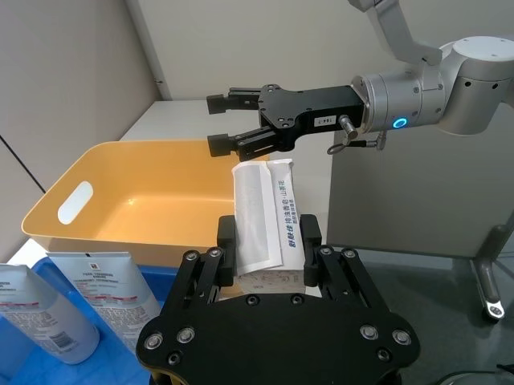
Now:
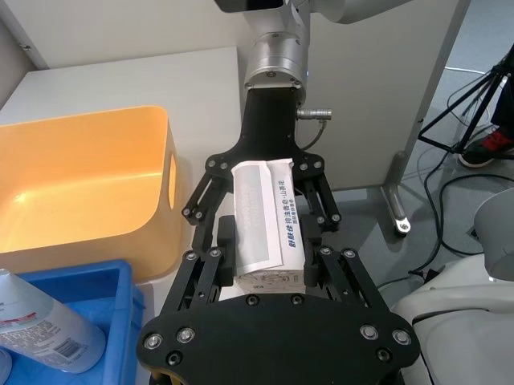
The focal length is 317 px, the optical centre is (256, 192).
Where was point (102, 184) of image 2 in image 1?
[197, 202]
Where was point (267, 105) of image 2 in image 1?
moved
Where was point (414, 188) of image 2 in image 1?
[513, 270]
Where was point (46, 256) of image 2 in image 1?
[148, 252]
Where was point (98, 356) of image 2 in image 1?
hidden
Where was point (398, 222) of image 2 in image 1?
[489, 304]
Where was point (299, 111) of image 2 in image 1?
moved
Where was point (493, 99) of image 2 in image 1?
out of view
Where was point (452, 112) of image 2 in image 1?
out of view
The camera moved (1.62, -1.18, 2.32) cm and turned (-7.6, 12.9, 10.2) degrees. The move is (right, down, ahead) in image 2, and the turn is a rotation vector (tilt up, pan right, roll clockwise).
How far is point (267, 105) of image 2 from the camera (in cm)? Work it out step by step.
In image 1: it moved, so can't triangulate
Estimated depth ≈ 25.8 cm
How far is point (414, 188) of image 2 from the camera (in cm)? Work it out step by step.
In image 1: (513, 270)
Lens distortion: small
Corrected for the turn = (513, 270) rotated by (7.6, -12.9, -10.2) degrees = (414, 185)
Shift in y = 185 - 188 = -3 px, too small to triangulate
Estimated depth ≈ 138.2 cm
